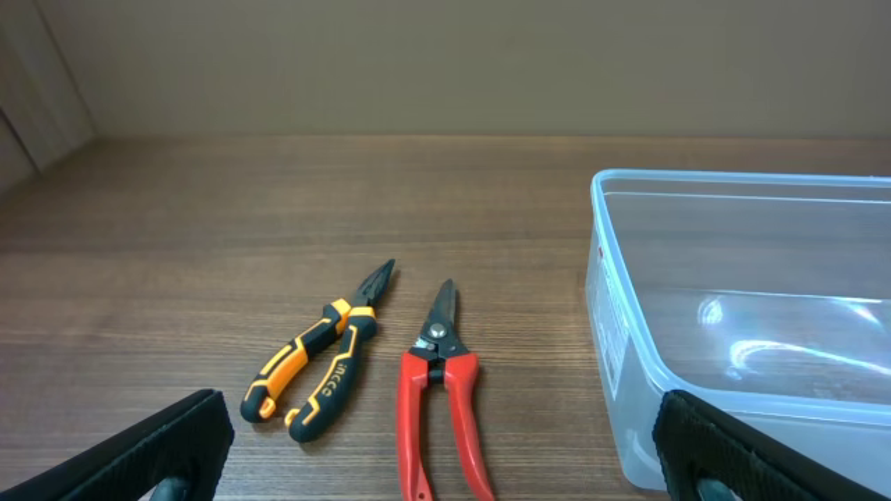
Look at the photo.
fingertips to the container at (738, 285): 335 mm
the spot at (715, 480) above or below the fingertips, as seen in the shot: below
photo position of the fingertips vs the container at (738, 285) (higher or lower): lower
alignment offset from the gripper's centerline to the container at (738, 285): right 224 mm, down 103 mm
